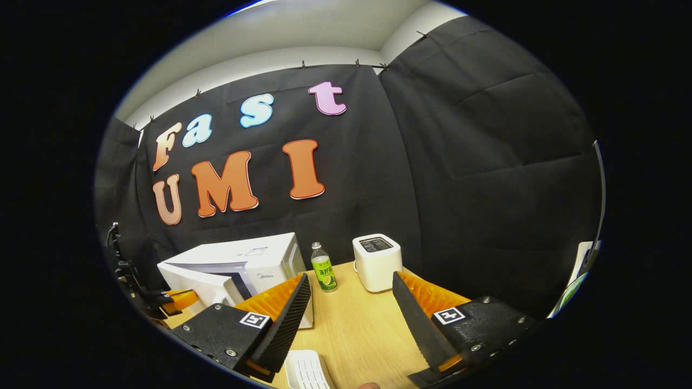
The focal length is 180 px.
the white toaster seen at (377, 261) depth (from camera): 47.0 centimeters.
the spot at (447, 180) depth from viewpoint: 77.0 centimeters.
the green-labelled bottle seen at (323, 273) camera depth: 52.7 centimeters.
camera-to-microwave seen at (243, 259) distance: 32.4 centimeters.
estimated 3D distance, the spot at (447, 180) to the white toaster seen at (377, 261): 59.9 centimeters.
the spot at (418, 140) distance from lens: 90.3 centimeters.
